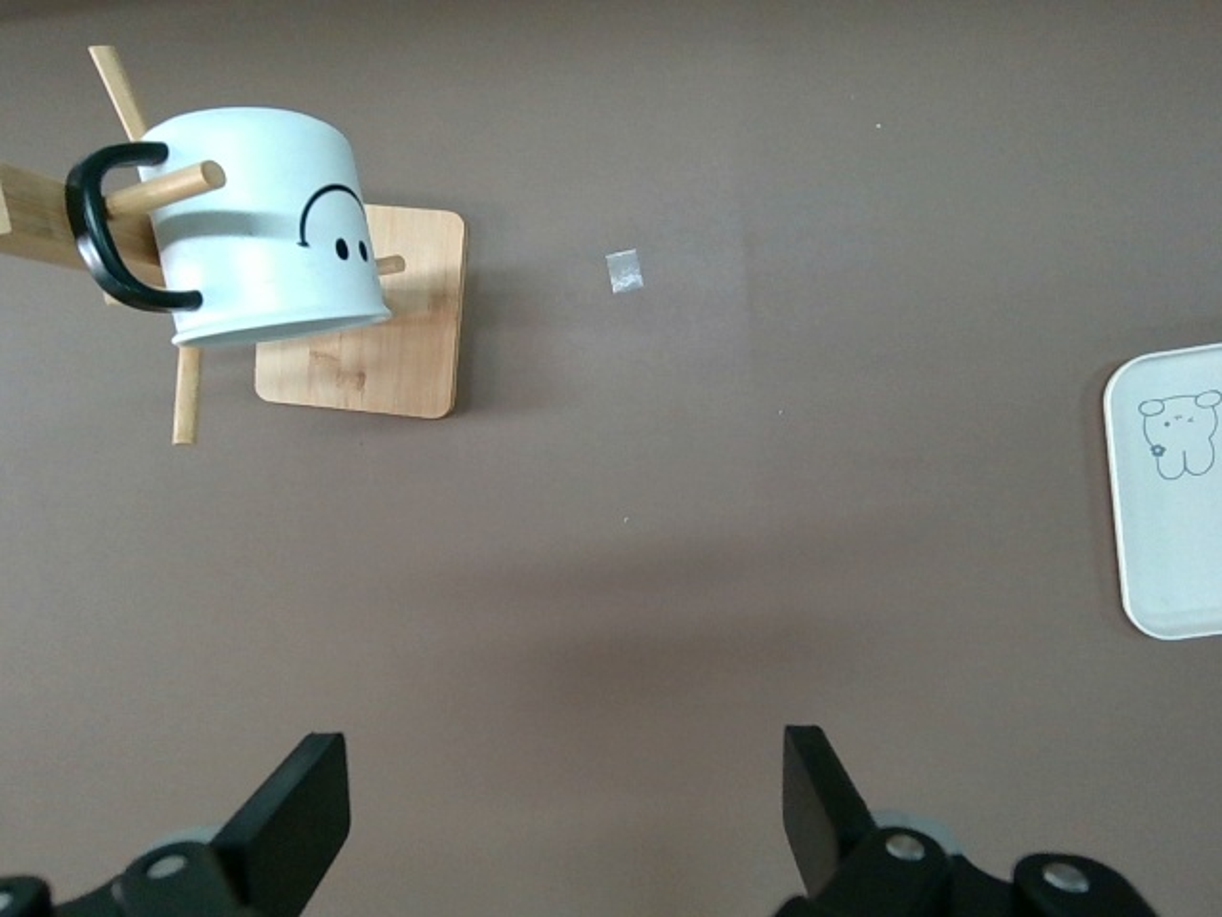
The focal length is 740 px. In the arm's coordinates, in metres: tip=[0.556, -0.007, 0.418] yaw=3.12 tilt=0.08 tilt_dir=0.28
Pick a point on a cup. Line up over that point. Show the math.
Cup: pixel (258, 218)
Spot straight below the gripper: (647, 484)
Gap right in the image ≈ -0.144 m
Gap up in the image ≈ 0.150 m
Image right, in the arm's axes = (cos(yaw), sin(yaw)) = (cos(3.12), sin(3.12)) = (-1.000, 0.022)
Image up, in the arm's axes = (-sin(yaw), cos(yaw)) = (-0.022, -1.000)
Move = gap right * image right + gap up * image up = -0.144 * (-1.000, 0.022) + 0.150 * (-0.022, -1.000) = (0.141, -0.153) m
New position = tip + move = (0.556, -0.007) + (0.141, -0.153) = (0.697, -0.160) m
Distance to move = sqrt(0.141^2 + (-0.153)^2) = 0.208 m
Lined up before moving (within 0.02 m)? 0.208 >= 0.02, so no
